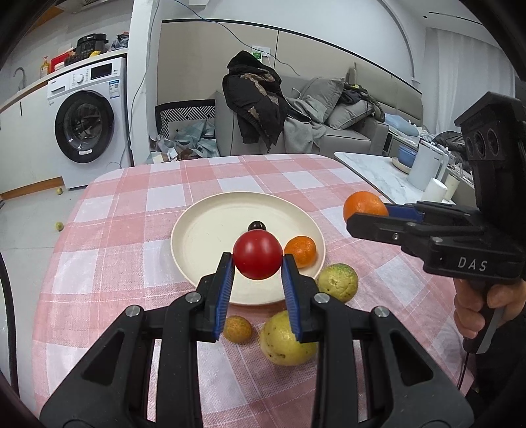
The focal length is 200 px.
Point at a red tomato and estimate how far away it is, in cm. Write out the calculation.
Location: (256, 253)
Endpoints: (242, 234), (272, 274)
Apparent size = √((272 - 242)² + (274 - 234)²) = 50 px
Actual size ≈ 2.9 cm
Depth = focal length · actual size / apparent size = 200 · 2.9 / 50 = 11.6 cm
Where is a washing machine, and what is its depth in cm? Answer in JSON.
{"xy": [90, 156], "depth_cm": 91.7}
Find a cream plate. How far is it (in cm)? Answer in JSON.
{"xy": [207, 230], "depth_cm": 27.6}
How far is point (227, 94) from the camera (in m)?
1.004
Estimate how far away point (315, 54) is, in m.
1.542
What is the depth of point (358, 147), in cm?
140.1
